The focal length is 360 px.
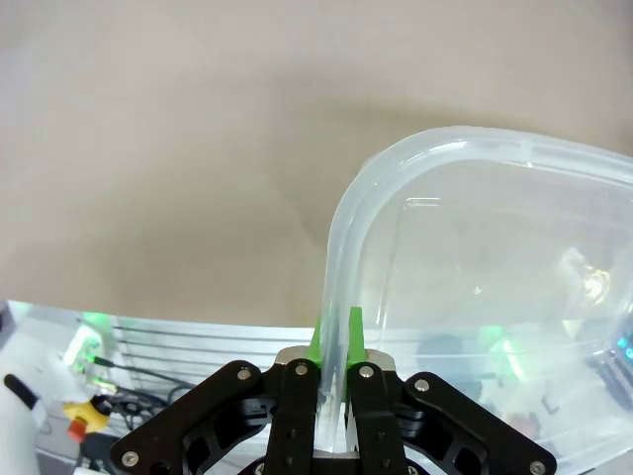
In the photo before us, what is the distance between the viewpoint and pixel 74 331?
452 millimetres

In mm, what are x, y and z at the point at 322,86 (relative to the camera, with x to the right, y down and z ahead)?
(5, -110, 237)

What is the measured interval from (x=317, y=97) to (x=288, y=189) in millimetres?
73

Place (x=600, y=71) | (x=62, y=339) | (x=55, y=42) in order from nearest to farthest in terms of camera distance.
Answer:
(x=55, y=42) < (x=600, y=71) < (x=62, y=339)

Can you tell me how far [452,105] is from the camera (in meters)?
0.246

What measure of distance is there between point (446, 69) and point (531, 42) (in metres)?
0.085

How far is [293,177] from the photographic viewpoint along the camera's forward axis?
0.267 metres

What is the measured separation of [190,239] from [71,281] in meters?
0.147

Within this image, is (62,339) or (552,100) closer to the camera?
(552,100)

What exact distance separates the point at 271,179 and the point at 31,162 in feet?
0.740

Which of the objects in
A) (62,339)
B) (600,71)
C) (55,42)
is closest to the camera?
(55,42)

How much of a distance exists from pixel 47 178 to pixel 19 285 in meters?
0.150

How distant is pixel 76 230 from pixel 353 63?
0.274 meters

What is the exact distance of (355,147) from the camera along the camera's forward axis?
259mm

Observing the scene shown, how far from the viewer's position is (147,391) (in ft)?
1.802

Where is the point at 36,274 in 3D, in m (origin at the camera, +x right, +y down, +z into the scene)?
(-0.296, 0.034, 0.295)

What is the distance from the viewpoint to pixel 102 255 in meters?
0.289

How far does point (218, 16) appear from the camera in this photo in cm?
20.9

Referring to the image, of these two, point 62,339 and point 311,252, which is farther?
point 62,339

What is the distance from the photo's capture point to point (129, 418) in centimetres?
57.3

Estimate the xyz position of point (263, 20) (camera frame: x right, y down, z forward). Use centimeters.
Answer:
(-3.7, -15.4, 21.3)

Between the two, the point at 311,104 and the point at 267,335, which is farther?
the point at 267,335

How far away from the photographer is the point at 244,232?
286 mm
